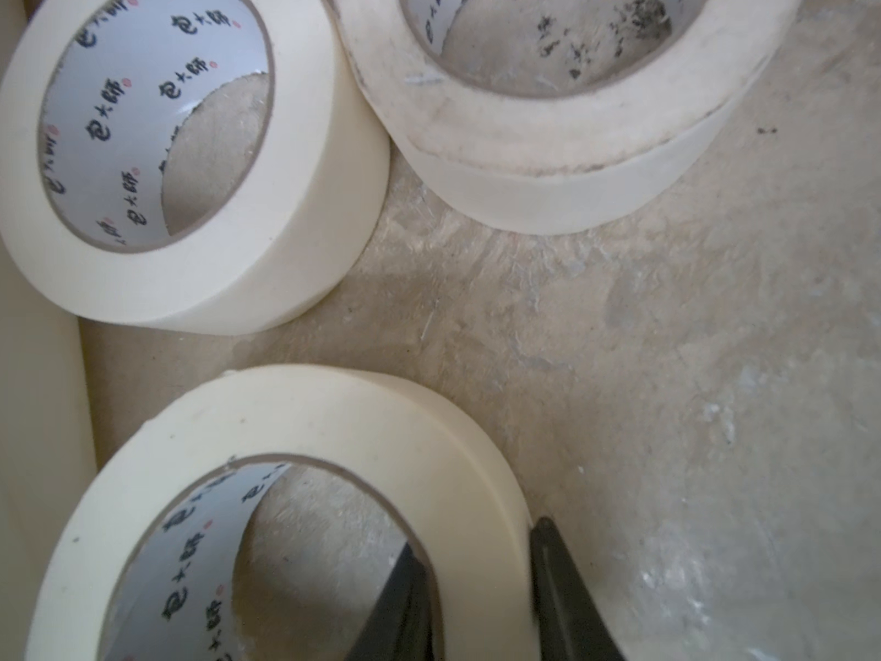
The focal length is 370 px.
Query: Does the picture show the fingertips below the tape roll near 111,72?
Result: yes
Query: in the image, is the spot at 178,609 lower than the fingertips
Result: yes
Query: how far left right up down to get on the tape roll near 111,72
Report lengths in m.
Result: left: 0.13 meters; up: 0.10 meters
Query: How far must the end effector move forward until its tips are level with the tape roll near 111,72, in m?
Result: ~0.08 meters
